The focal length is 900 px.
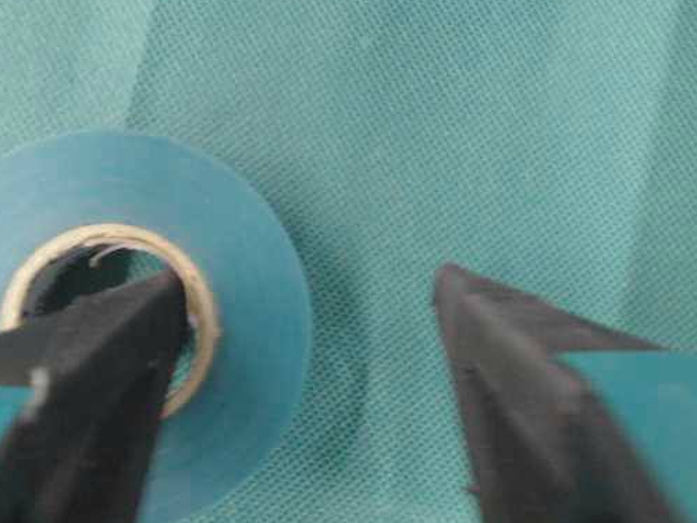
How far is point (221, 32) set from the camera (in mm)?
183

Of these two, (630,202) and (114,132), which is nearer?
(114,132)

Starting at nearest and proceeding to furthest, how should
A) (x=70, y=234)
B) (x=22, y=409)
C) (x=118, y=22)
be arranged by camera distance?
(x=22, y=409), (x=70, y=234), (x=118, y=22)

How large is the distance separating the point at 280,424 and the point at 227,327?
2.0 cm

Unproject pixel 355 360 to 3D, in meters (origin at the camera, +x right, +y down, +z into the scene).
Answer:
(0.001, 0.020, 0.181)

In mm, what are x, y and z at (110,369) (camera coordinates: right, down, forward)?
(-30, 14, 114)

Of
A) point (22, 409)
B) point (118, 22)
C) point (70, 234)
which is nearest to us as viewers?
point (22, 409)

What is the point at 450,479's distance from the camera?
18.0 cm

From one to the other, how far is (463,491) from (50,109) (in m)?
0.11

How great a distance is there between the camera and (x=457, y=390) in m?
0.14

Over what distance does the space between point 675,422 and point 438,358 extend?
98 millimetres

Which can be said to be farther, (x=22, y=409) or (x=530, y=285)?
(x=530, y=285)

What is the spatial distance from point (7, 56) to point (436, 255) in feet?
0.31

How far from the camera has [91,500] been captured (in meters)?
0.12

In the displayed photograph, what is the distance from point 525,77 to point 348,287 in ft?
0.19

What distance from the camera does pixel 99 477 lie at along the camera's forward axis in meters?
0.12

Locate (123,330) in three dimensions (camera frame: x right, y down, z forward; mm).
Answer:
(-30, 9, 118)

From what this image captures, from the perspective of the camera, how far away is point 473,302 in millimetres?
131

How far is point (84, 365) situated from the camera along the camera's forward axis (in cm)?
10.4

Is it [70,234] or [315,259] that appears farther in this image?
[315,259]

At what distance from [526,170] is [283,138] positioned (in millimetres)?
51

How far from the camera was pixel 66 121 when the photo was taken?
17.8 cm

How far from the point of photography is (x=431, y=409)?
18.1cm
